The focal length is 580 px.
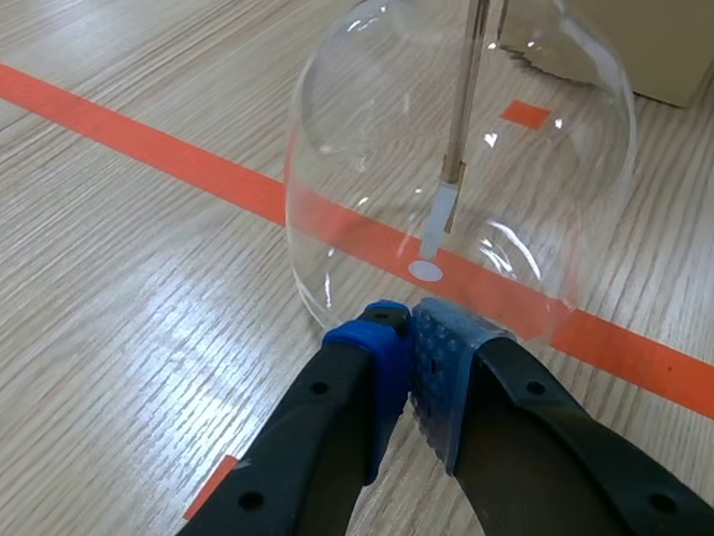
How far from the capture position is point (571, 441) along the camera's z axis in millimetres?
87

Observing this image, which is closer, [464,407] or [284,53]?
[464,407]

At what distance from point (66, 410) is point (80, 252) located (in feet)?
0.210

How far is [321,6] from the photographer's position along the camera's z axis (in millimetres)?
338

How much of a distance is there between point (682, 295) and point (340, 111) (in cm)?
16.1

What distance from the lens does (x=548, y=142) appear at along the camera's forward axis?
0.258m

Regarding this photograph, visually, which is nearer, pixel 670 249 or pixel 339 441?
pixel 339 441

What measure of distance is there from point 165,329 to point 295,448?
113mm

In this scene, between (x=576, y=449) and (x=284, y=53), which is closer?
(x=576, y=449)

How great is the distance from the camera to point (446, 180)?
0.169m

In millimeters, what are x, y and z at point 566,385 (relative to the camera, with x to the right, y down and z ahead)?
(64, 36, 175)

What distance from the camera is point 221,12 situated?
330 millimetres

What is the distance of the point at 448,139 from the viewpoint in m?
0.157

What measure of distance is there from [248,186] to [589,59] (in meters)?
0.179

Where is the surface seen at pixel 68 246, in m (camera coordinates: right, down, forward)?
(-0.104, -0.008, 0.209)

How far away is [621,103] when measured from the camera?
28.1 centimetres

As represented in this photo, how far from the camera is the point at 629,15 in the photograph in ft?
0.871

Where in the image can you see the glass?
(331, 161)
